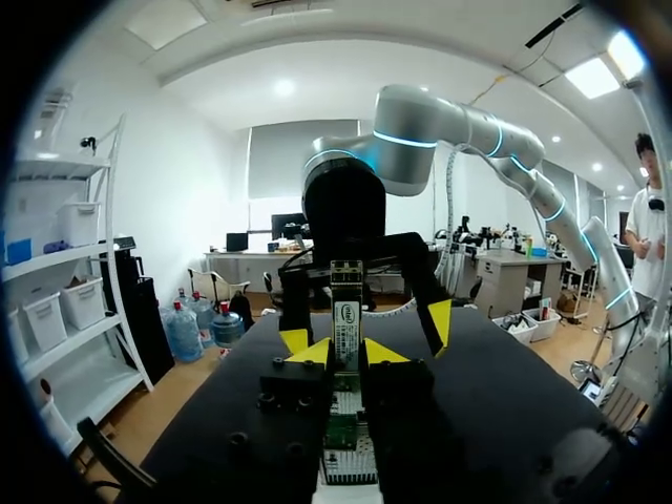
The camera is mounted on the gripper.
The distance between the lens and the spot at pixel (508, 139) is 30.7 cm.
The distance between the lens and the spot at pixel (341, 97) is 210.4 cm.
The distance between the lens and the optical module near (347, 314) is 9.9 cm.
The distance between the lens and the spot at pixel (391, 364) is 8.4 cm.
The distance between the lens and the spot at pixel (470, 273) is 203.8 cm.
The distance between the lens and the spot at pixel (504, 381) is 28.1 cm.
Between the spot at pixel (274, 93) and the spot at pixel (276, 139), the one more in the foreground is the spot at pixel (274, 93).
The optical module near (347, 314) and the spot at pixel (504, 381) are 39.9 cm apart.
